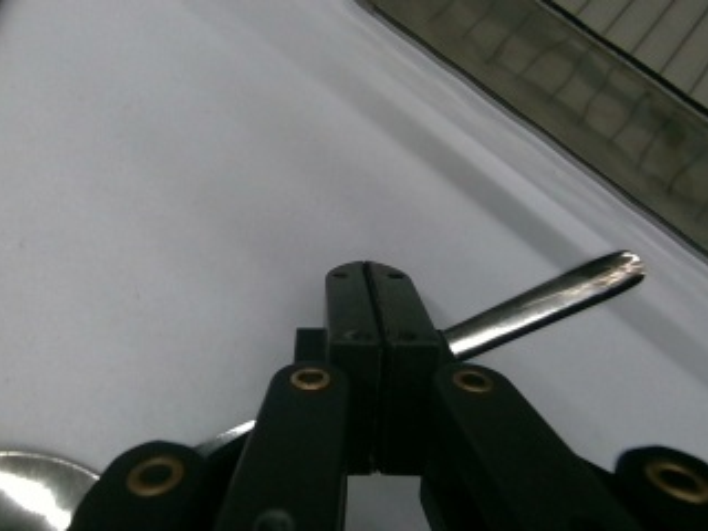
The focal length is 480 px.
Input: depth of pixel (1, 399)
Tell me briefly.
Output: Roughly 0.091 meters from the viewpoint.
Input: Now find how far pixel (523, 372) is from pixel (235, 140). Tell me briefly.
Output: Best guess: 0.089 meters.
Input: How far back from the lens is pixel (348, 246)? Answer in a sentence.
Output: I'd estimate 0.116 meters.
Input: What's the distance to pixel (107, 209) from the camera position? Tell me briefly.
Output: 0.108 meters or so.
